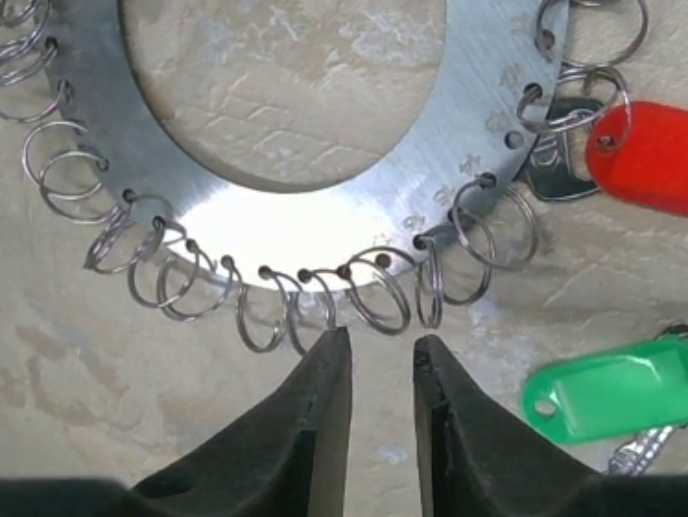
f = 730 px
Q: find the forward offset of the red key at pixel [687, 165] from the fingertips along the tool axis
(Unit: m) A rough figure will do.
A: Approx. 0.04 metres.
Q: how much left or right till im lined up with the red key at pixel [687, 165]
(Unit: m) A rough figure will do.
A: Something like 0.07 metres to the right.
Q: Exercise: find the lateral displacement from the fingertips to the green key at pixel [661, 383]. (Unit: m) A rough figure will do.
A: Estimate: 0.07 metres to the right.
